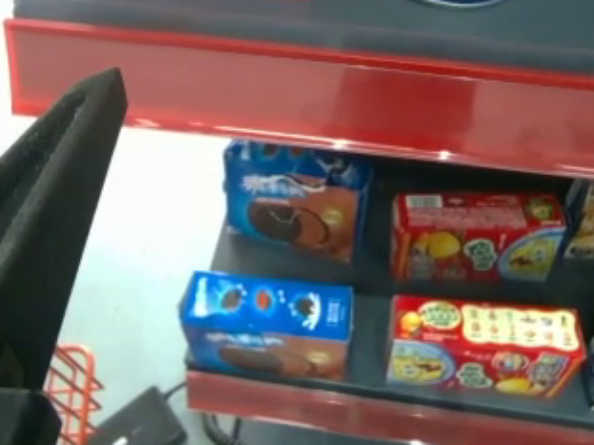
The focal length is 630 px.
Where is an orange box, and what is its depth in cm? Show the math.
Pixel: (474, 346)
Edge pixels: (391, 339), (586, 356)
Span in the image = sqrt((586 - 391)^2 + (356 - 339)^2) = 196 px
Physical span: about 14.7 cm
Depth = focal length * physical span / span in the image = 630 * 14.7 / 196 = 47.2 cm
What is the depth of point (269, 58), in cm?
24.0
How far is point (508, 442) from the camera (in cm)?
52.1
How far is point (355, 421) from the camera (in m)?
0.531
